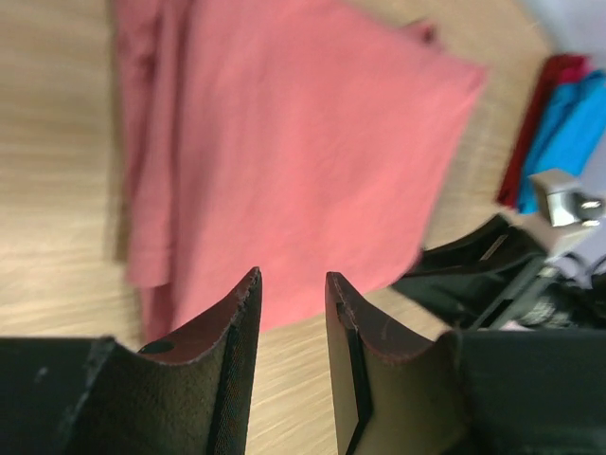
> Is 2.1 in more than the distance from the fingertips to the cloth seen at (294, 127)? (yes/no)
No
